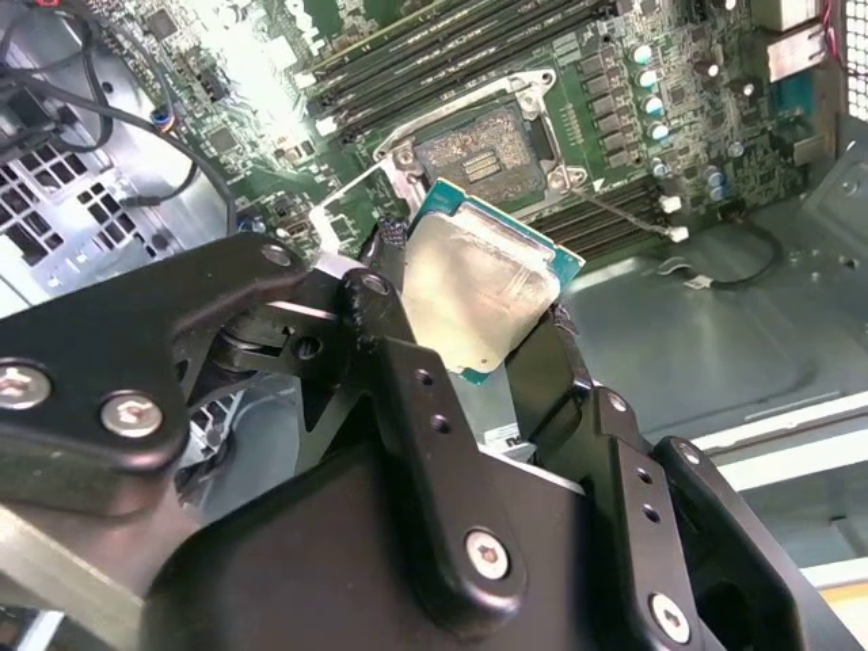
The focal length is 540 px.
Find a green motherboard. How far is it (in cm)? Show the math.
Location: (540, 105)
Endpoints: (179, 129), (798, 129)
Size in pixels = 798 - 179 = 619 px
Real size ≈ 32.2 cm
Depth = focal length * real size / size in pixels = 540 * 32.2 / 619 = 28.1 cm
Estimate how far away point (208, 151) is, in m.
0.295
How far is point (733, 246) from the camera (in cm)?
29.7
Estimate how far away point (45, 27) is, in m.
0.266
